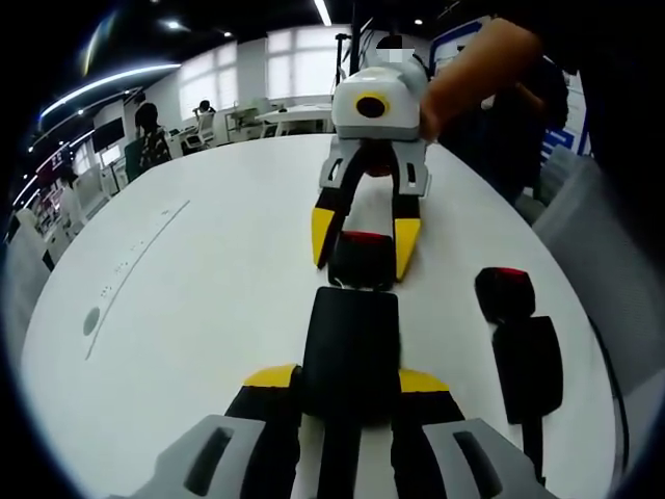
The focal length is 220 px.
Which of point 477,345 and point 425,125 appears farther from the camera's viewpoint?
point 425,125

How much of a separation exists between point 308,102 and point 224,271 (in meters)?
3.88

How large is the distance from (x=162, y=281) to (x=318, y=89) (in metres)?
3.93

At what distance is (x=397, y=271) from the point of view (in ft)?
0.55

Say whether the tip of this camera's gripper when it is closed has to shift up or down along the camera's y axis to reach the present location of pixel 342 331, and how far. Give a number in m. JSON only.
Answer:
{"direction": "up", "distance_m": 0.025}

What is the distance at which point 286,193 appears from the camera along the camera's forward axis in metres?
0.29

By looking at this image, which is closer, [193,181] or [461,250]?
[461,250]

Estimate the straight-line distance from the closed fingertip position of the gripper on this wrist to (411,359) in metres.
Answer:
0.04

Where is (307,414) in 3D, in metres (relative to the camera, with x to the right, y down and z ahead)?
(-0.019, 0.073, 0.091)

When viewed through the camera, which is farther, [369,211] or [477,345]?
[369,211]

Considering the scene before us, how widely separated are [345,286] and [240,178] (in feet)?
1.04

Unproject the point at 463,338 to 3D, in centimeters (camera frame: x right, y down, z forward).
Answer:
(8.8, 5.2, 13.9)

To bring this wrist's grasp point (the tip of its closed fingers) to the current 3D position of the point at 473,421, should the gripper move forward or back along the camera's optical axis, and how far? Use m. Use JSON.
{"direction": "back", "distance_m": 0.062}

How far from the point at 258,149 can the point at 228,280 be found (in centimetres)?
49.1

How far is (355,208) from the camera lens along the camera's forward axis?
0.26 metres

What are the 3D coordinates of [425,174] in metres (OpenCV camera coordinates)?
(0.071, -0.083, 0.173)

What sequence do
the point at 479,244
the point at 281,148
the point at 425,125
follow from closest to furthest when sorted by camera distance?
the point at 425,125 < the point at 479,244 < the point at 281,148

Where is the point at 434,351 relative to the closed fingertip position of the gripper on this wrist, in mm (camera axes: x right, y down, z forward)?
(58, -1, 18)

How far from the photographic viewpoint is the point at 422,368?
126mm

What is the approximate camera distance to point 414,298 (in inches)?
6.53

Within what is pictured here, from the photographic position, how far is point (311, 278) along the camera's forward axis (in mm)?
180

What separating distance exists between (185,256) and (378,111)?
0.791 feet

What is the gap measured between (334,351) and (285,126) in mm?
2110

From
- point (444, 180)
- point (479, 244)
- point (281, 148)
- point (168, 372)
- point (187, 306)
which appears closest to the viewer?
point (168, 372)

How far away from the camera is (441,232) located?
9.12 inches

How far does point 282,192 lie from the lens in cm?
29.3

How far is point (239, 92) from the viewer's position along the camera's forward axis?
102.57 inches
